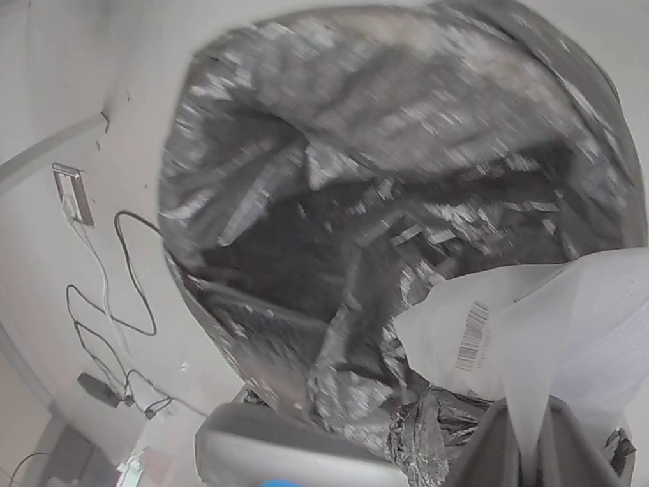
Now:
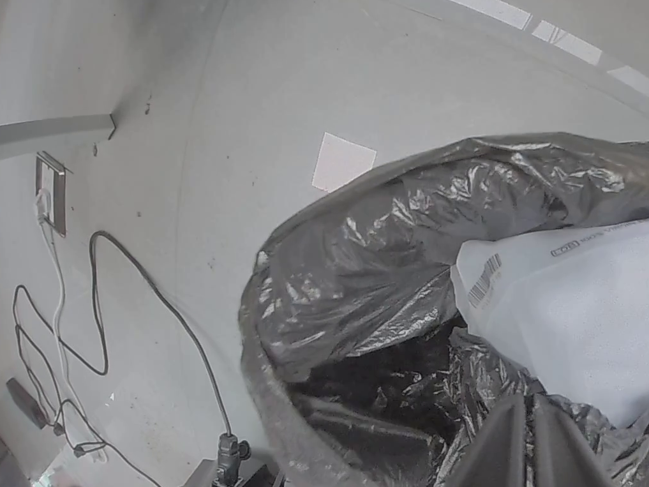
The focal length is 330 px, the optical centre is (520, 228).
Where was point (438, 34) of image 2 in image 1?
out of view
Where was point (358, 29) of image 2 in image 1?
out of view
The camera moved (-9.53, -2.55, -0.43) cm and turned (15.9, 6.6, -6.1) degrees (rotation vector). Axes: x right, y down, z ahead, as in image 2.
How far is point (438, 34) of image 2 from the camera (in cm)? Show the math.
Same point in image 1: out of view, so can't triangulate
Depth by eye ~ 28.7 cm
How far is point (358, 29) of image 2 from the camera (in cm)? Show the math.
Same point in image 1: out of view, so can't triangulate
Depth by eye ~ 27.2 cm
